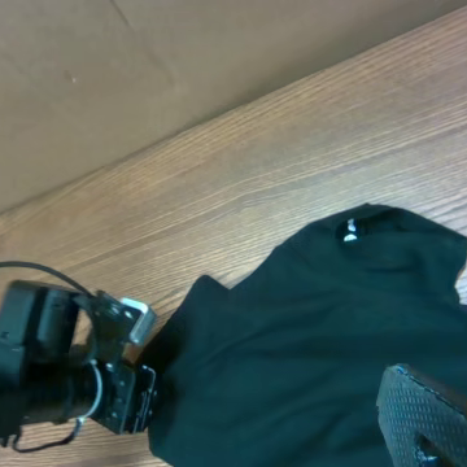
the black cloth at 270,352 ahead of fingertips along the approach axis (metres) ... 0.319
lateral gap from the fingertips to the black cloth at 270,352 (metres) ... right 0.102
